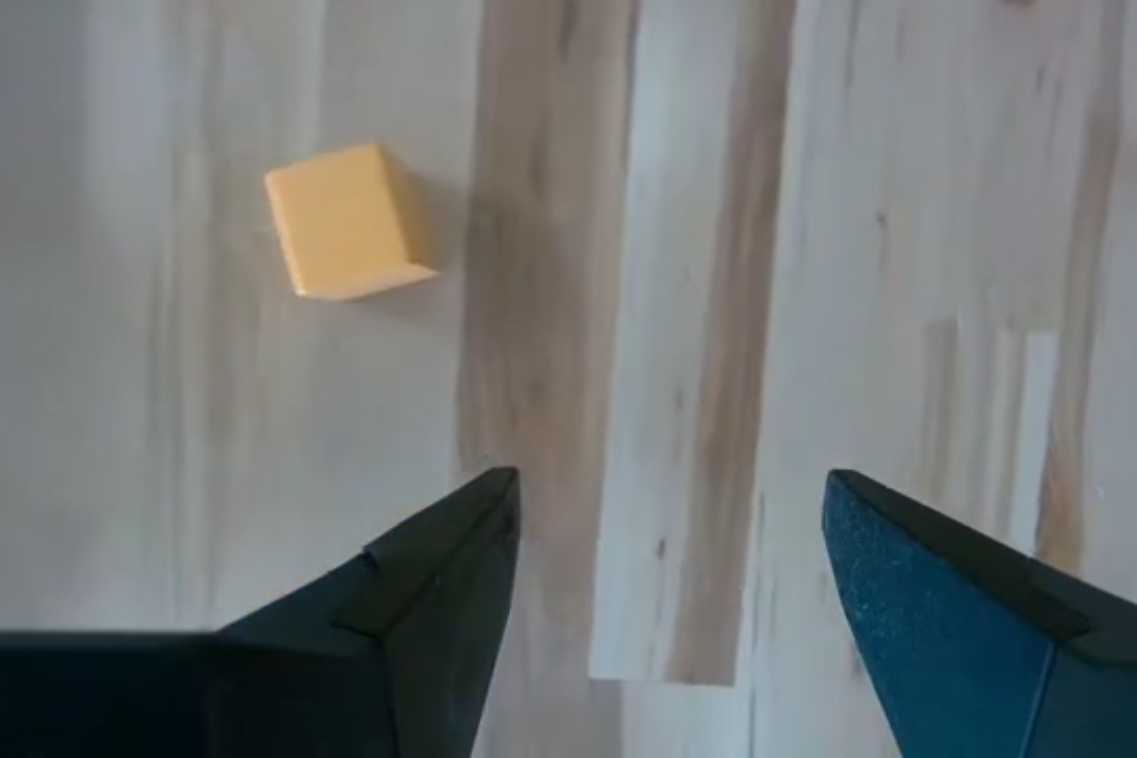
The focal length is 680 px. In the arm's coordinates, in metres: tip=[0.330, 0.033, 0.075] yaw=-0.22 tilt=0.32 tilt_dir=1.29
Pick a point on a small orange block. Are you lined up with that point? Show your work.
Small orange block: at (344, 196)
Spot straight below the gripper: (653, 443)
Error right in the picture ≈ -0.075 m
Error up in the picture ≈ 0.062 m
Picture right, in the arm's axes = (cos(yaw), sin(yaw)) = (cos(-0.22), sin(-0.22)) = (0.976, -0.218)
Picture up, in the arm's axes = (-sin(yaw), cos(yaw)) = (0.218, 0.976)
Move = error right × picture right + error up × picture up = -0.075 × (0.976, -0.218) + 0.062 × (0.218, 0.976) = (-0.060, 0.077) m
Target = tip + move = (0.330, 0.033) + (-0.060, 0.077) = (0.270, 0.110) m
Distance to move = √((-0.060)² + 0.077²) = 0.098 m
Lined up (within 0.02 m)? 0.098 ≥ 0.02, so no
